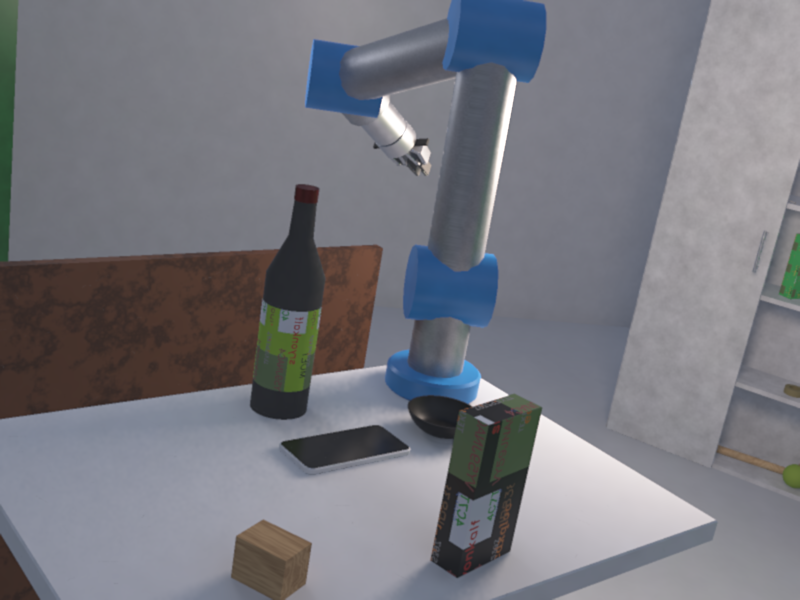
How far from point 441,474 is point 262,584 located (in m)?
0.342

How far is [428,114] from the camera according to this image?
3759 millimetres

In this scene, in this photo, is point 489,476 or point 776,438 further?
point 776,438

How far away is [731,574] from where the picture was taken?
2464 millimetres

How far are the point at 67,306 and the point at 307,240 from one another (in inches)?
15.86

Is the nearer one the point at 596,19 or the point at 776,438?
the point at 776,438

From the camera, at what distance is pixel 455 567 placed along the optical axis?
1.010 m

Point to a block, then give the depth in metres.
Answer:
[271,560], 0.921 metres

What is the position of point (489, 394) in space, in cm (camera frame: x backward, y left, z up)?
(-148.2, -13.3, -14.1)

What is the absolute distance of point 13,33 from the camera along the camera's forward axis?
2.368m

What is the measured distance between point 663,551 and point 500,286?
2922mm

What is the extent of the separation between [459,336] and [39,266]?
588 mm

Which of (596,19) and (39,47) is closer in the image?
(39,47)

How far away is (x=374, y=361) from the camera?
11.218 feet

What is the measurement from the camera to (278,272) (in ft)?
4.062

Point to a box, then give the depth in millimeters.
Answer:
(485, 483), 989 millimeters

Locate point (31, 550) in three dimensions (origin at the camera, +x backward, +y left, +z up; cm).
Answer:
(-94.2, 34.9, -23.7)

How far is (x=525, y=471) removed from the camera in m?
1.040

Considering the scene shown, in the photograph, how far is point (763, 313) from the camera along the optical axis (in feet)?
9.996
